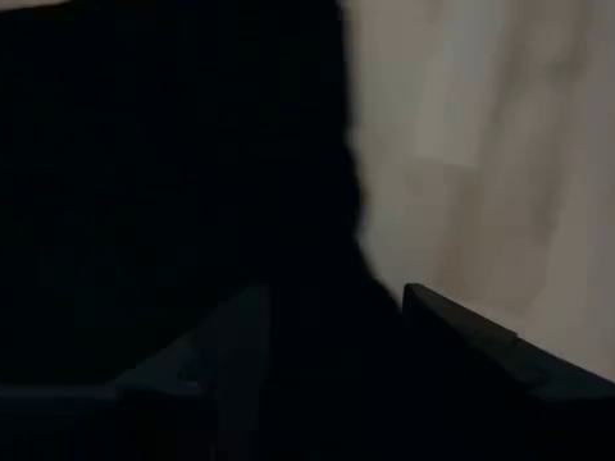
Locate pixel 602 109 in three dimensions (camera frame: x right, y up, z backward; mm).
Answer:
(182, 74, -255)

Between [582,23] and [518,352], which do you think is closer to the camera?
[518,352]

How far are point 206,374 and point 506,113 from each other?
259 millimetres

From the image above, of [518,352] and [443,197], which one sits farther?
[443,197]

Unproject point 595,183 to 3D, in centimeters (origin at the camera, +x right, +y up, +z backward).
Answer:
(17.1, 2.8, -24.7)

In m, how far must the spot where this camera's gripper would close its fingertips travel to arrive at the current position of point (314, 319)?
0.14

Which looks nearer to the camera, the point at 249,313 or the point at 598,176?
the point at 249,313

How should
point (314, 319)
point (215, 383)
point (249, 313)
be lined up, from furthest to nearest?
1. point (314, 319)
2. point (249, 313)
3. point (215, 383)

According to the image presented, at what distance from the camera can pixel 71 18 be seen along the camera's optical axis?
0.943 feet

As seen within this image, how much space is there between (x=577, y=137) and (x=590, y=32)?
7.3 centimetres

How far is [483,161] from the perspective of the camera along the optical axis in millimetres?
253

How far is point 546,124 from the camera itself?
0.26m

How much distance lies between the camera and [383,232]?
9.80 inches

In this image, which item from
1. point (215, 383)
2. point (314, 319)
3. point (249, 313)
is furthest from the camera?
point (314, 319)

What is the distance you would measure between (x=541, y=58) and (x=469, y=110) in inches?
2.31

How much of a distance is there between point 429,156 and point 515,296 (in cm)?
9.6

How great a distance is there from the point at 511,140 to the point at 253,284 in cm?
18.1

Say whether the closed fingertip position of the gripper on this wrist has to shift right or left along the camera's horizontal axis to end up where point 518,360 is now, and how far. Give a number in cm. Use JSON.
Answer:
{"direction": "right", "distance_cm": 2.5}

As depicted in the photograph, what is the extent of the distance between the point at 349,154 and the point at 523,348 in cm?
20.1

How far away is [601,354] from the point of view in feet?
0.75

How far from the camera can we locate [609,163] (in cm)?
24.9

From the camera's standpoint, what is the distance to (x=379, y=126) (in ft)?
0.86

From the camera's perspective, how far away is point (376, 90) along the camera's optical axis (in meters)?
0.27

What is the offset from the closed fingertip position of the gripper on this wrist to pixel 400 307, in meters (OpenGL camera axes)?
(0.045, -0.025, -0.130)

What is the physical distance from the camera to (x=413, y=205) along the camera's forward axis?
0.25 meters

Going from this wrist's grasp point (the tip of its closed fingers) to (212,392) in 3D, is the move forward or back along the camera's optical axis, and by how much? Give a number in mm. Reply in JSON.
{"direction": "back", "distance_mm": 50}

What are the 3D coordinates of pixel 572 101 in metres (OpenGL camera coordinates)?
(0.164, 0.080, -0.257)
